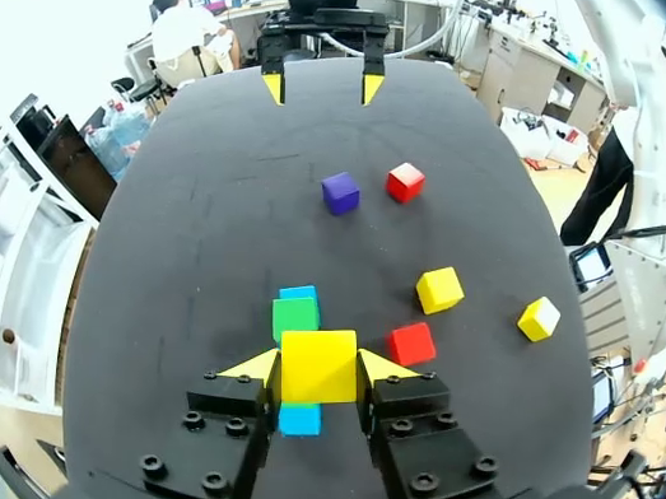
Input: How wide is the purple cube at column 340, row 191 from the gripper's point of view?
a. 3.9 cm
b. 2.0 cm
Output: a.
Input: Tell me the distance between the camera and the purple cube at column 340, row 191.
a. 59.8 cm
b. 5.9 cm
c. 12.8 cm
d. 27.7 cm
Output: d.
